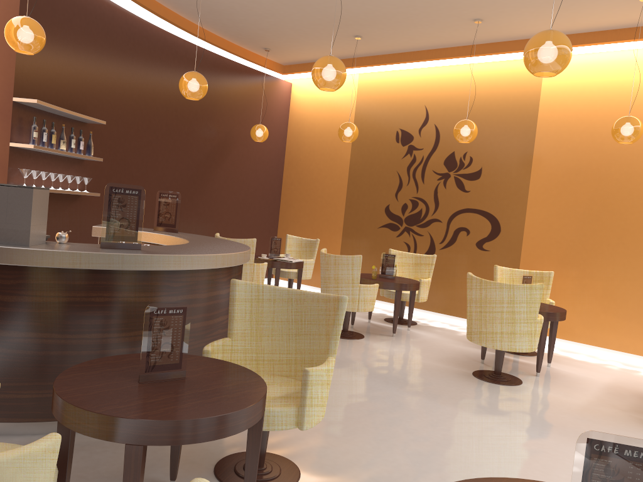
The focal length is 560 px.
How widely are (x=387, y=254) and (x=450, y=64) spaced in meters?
3.26

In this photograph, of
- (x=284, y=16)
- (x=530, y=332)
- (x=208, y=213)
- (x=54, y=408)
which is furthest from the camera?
(x=208, y=213)

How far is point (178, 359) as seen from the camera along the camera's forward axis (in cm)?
243

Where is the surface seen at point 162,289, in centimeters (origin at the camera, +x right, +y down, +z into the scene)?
(-101, 31, 356)

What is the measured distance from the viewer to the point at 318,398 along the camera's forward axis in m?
2.88

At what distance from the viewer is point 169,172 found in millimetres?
8331

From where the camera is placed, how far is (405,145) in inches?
352

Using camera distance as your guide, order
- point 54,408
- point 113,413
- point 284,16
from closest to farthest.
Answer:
point 113,413 → point 54,408 → point 284,16

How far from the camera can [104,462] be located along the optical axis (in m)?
3.01

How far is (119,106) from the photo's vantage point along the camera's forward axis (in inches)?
286

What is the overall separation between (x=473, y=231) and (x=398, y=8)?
3.32m

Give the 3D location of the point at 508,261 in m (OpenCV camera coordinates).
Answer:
(2.65, 0.29, 7.87)

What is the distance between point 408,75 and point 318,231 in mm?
3068

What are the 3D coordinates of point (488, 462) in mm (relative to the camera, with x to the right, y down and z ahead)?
(1051, 1399, 3510)

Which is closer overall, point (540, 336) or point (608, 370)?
point (540, 336)

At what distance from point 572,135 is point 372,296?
352 centimetres

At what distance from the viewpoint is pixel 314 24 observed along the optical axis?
25.1 feet

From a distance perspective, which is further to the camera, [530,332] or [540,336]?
[540,336]

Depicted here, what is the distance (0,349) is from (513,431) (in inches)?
136

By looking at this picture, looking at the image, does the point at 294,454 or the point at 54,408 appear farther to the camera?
the point at 294,454

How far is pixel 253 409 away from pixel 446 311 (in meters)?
6.60

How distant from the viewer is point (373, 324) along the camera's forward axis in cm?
764

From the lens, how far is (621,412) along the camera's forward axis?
15.9ft
